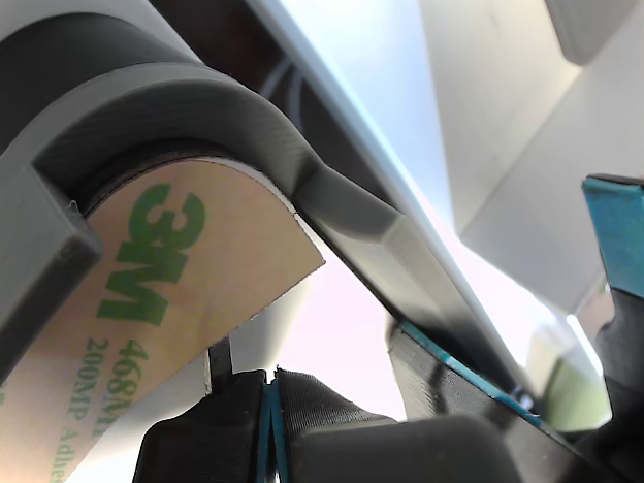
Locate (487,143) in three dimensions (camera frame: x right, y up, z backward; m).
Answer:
(0.075, 0.044, -0.313)

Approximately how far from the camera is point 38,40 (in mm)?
123

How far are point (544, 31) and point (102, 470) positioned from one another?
0.883ft

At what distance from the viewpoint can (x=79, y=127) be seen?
9.5 centimetres

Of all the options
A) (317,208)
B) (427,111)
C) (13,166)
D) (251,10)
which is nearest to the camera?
(13,166)

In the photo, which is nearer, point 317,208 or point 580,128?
point 317,208

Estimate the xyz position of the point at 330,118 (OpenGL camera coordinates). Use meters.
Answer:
(0.003, 0.045, -0.259)

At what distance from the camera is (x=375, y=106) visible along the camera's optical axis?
0.26 meters

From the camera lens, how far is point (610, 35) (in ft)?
1.09

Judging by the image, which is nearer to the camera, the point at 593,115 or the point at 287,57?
the point at 287,57

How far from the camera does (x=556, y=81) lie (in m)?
0.32

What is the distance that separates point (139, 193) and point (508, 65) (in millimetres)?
237

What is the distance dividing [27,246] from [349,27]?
178 mm

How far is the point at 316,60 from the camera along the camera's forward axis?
0.24 metres

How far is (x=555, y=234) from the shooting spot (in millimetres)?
311

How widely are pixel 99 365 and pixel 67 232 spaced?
1.45 inches

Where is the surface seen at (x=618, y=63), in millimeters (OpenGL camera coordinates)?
(152, 93, -326)

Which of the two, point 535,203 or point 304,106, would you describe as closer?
point 304,106

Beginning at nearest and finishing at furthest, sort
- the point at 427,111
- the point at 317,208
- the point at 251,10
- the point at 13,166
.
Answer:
the point at 13,166 < the point at 317,208 < the point at 251,10 < the point at 427,111

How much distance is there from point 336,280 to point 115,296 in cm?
4.8

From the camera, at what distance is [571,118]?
1.071 feet

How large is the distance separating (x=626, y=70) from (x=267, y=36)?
0.659 feet

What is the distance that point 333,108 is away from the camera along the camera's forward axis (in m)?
0.26
